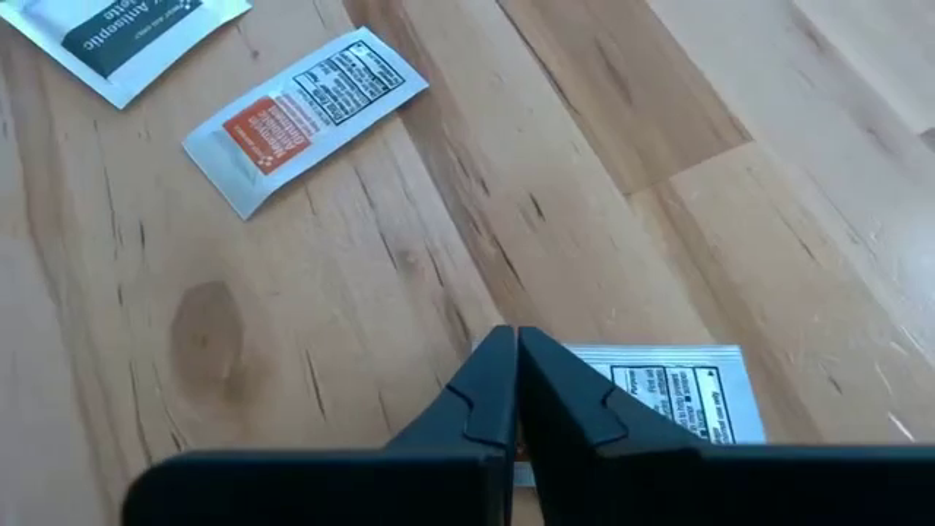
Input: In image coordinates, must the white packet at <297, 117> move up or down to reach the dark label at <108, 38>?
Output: Up.
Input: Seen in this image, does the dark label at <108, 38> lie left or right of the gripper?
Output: Left.
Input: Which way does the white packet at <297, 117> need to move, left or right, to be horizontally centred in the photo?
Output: Right.
